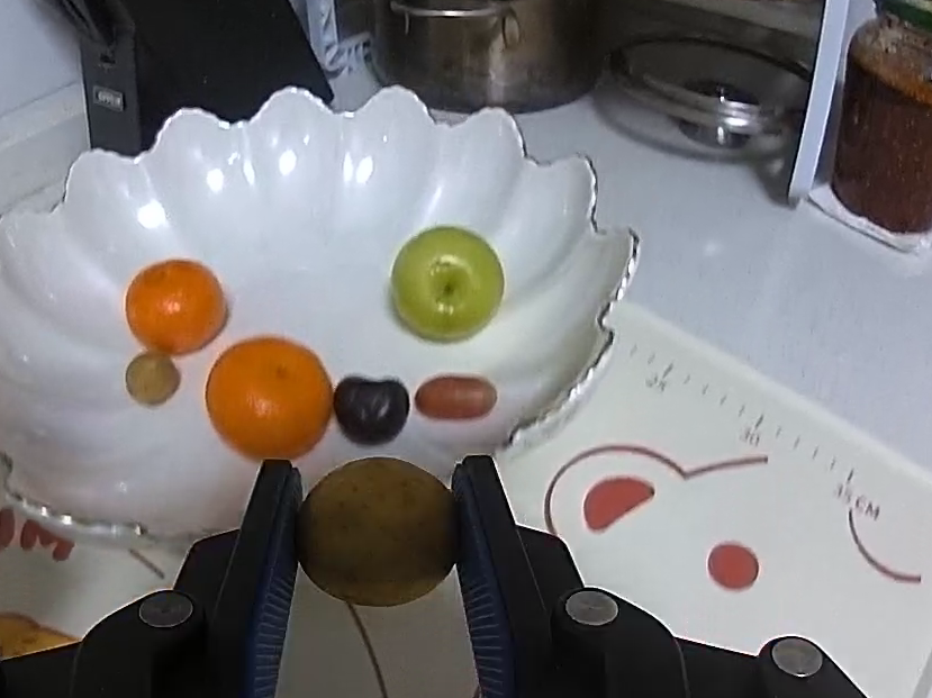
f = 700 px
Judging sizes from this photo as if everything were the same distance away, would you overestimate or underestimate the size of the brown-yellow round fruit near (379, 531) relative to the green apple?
overestimate
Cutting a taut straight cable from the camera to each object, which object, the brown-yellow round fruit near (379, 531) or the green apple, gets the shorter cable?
the brown-yellow round fruit
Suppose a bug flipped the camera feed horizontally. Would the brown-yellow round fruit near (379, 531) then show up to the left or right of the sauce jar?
right
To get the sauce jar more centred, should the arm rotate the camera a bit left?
no
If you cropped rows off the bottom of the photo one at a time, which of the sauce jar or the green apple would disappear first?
the green apple
